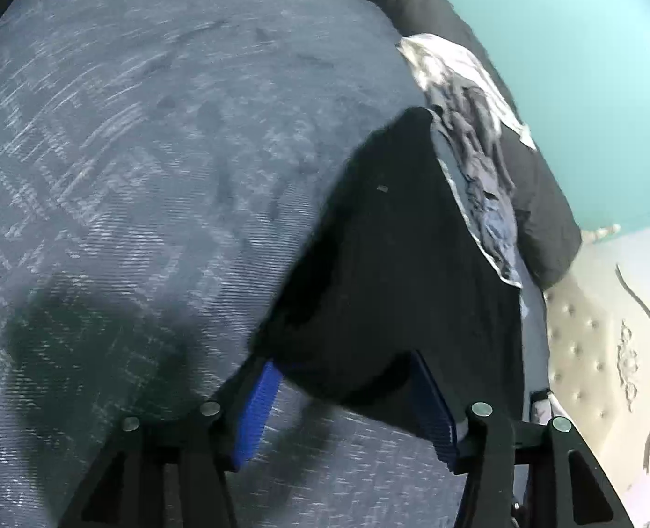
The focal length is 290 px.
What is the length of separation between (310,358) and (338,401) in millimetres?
34

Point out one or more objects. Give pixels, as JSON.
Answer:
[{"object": "pale tufted headboard", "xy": [592, 354]}]

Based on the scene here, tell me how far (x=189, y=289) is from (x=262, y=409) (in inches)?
2.02

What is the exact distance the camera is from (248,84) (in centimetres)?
14.5

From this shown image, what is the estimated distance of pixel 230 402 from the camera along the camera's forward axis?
0.07 meters

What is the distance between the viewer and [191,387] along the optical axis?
89 mm

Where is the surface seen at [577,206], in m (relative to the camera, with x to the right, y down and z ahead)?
(1.218, -0.293, 0.970)

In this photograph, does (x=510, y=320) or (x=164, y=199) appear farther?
(x=510, y=320)

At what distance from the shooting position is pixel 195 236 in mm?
106

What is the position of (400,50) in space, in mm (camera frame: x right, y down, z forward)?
(153, -461, 474)

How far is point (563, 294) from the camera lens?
97.4cm

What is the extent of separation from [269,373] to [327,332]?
0.137 feet

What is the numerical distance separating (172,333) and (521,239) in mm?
1101

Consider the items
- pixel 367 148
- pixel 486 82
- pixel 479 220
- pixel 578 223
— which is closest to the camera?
pixel 367 148

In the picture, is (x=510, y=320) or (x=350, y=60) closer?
(x=350, y=60)

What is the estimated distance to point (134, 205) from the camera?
8.9 cm

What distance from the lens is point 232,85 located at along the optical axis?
5.36 inches

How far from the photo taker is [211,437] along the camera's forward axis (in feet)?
0.20
